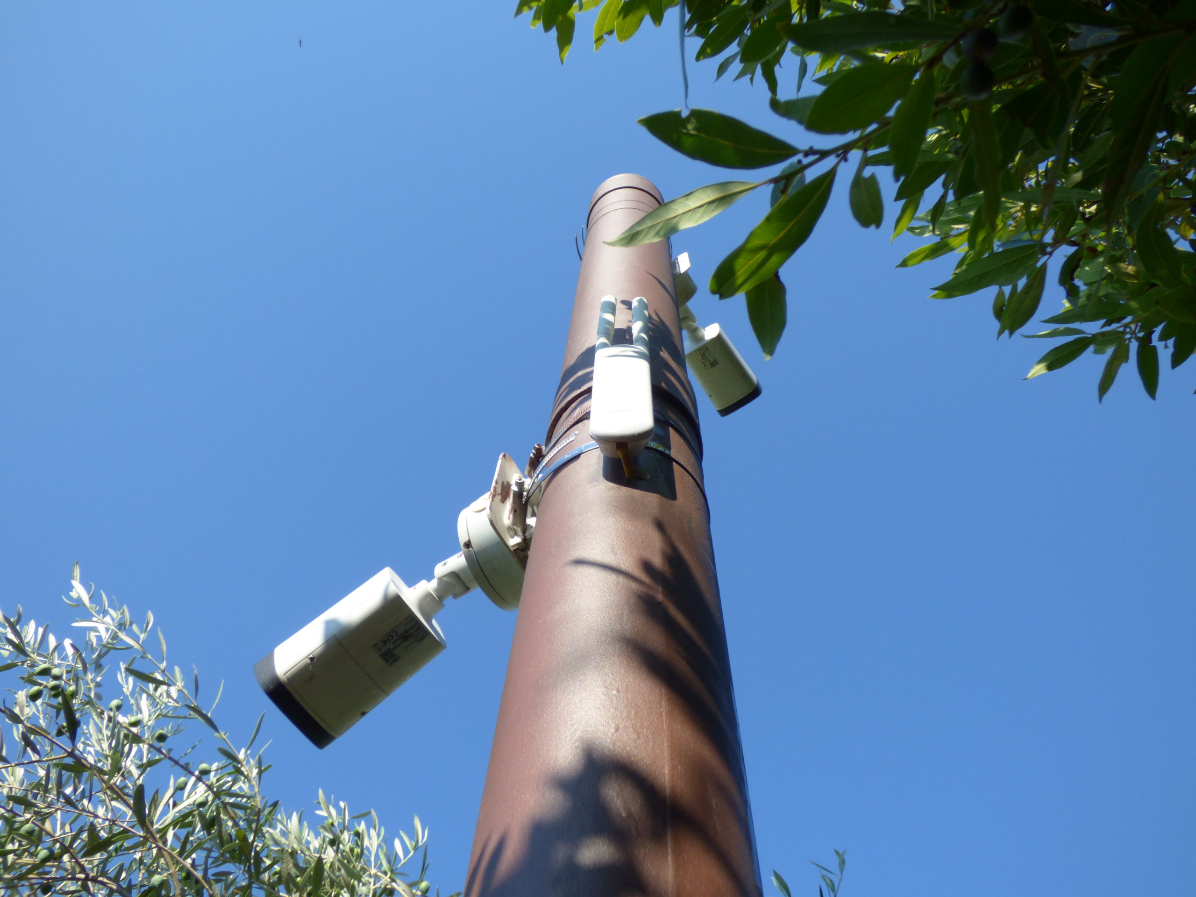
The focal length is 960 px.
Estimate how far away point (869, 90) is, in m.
0.42
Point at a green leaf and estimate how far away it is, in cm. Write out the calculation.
Location: (867, 31)
Edge pixels: (789, 35), (958, 28)
Size in pixels = sqrt((958 - 789)**2 + (35 - 28)**2) = 169 px
Physical size ~ 7.2 cm
Depth = focal length * physical size / size in pixels = 960 * 7.2 / 169 = 40.9 cm
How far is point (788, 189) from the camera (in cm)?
46.3
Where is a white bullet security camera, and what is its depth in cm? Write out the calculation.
Location: (397, 620)
Edge pixels: (285, 713), (526, 509)
Size in pixels = sqrt((526 - 285)**2 + (713 - 509)**2) = 316 px
Physical size ~ 25.2 cm
Depth = focal length * physical size / size in pixels = 960 * 25.2 / 316 = 76.6 cm
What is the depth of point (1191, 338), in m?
0.67
